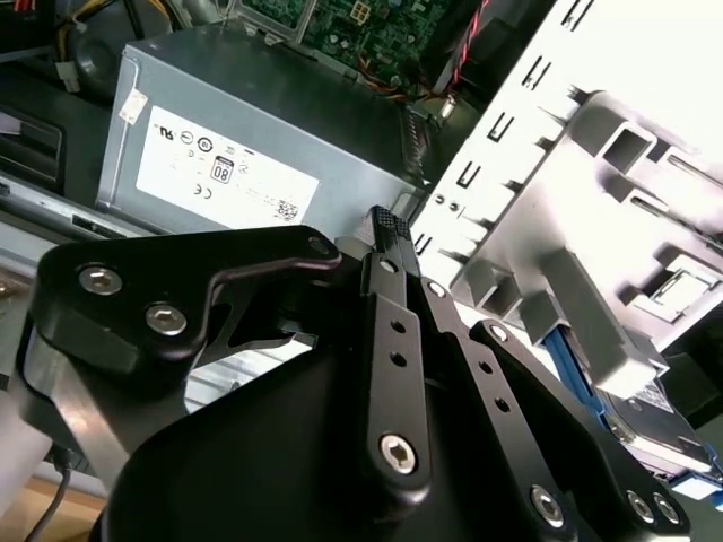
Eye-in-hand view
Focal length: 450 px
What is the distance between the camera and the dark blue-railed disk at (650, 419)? Maybe 32.4 cm.
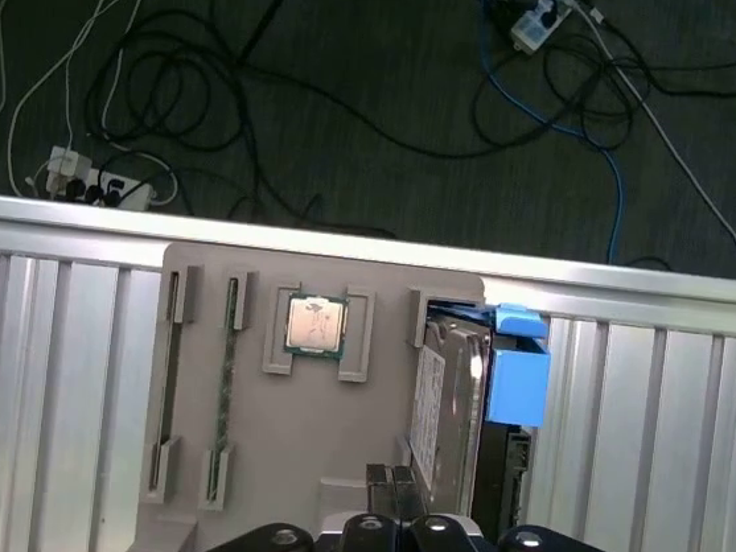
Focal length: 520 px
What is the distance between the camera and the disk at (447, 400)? Maybe 22.5 cm.
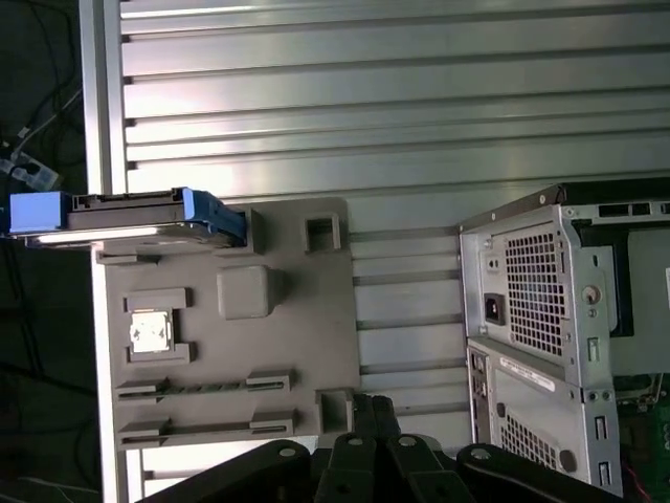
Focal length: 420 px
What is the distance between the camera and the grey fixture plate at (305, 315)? Maybe 36.3 cm.
